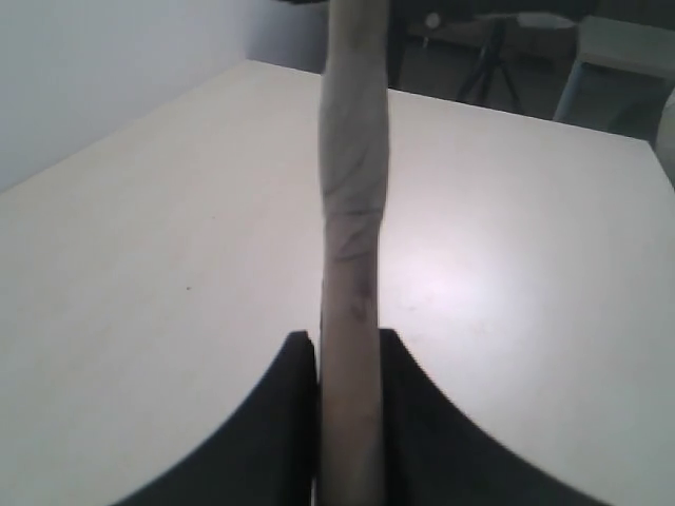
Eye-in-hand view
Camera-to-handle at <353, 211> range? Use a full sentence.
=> Along the camera's viewing axis, the handle at <353, 211> is 0.096 meters out.
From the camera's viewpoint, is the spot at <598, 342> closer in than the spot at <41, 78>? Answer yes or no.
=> Yes.
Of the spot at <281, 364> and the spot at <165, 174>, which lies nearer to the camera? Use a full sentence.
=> Weighing the spot at <281, 364> against the spot at <165, 174> for camera distance, the nearer is the spot at <281, 364>.
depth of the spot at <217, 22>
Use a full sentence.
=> The distance between the lens and the spot at <217, 22> is 0.806 meters.
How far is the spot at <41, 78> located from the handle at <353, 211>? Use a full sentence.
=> The 3D distance between the spot at <41, 78> and the handle at <353, 211> comes to 0.526 meters.
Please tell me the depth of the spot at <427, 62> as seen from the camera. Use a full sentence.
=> The range from the camera to the spot at <427, 62> is 3.409 meters.
